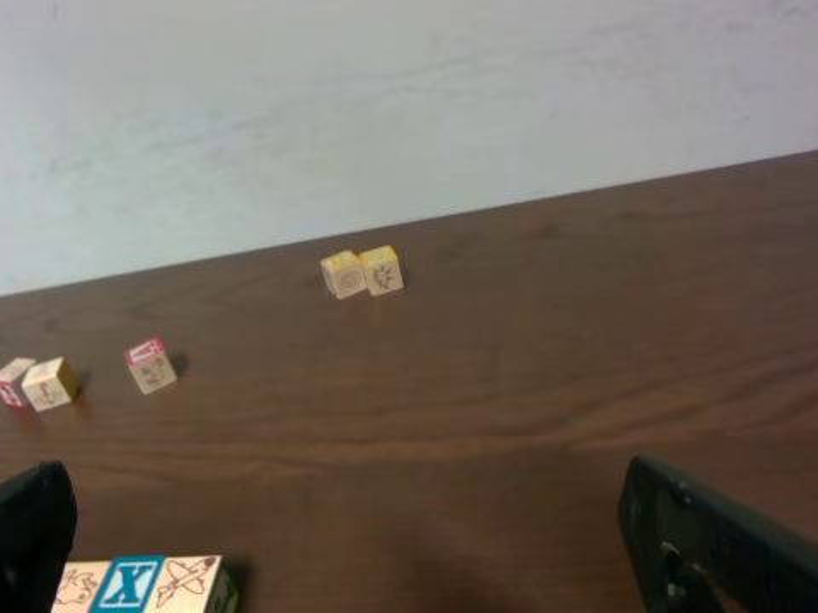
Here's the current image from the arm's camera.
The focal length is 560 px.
Test item: indicate whether the block at 380,263 is located left or right of the gripper. Right
